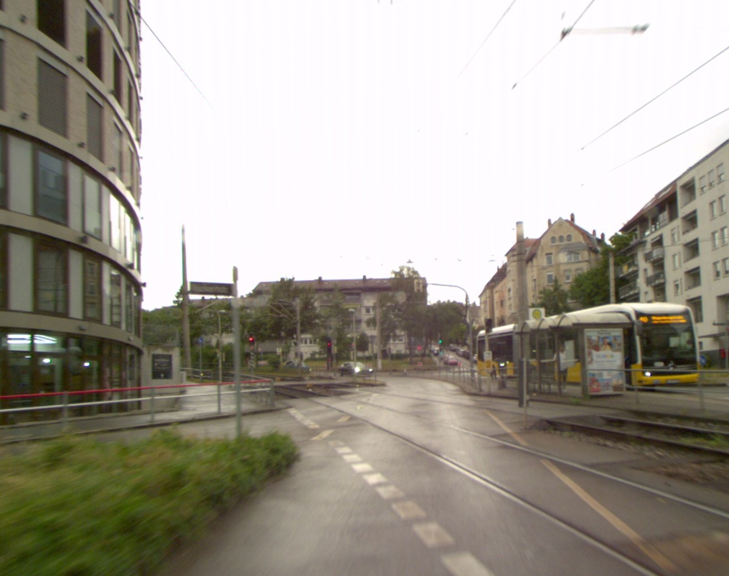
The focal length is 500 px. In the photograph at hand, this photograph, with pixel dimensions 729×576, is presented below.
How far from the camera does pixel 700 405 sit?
1233cm

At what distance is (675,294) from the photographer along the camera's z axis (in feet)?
165

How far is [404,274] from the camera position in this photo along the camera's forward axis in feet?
246

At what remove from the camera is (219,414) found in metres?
15.5

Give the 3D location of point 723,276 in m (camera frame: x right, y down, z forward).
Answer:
(31.90, -1.01, 41.54)

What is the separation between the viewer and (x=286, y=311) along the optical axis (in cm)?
5273

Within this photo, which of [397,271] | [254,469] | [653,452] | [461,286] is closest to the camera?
[254,469]

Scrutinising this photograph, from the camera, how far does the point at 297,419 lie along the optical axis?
14.8 metres

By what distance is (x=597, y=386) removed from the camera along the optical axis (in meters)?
14.1

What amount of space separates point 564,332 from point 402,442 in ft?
28.3

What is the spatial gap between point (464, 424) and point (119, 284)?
15.0 metres

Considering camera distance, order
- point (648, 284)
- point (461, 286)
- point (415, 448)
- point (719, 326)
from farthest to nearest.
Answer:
1. point (648, 284)
2. point (719, 326)
3. point (461, 286)
4. point (415, 448)

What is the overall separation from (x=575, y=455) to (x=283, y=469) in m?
4.68

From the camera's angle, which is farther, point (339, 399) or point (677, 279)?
point (677, 279)

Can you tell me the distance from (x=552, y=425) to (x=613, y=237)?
72.1 metres

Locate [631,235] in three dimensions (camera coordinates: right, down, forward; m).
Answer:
(38.80, -7.41, 70.08)

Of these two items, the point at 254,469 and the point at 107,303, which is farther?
the point at 107,303

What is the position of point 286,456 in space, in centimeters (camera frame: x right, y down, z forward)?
(-113, 254, 733)

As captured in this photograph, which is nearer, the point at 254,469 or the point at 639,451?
the point at 254,469

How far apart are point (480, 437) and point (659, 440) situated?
3666mm

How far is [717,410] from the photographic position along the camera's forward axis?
11202mm

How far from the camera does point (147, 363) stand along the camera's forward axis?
83.9ft

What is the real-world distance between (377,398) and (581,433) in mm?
11960
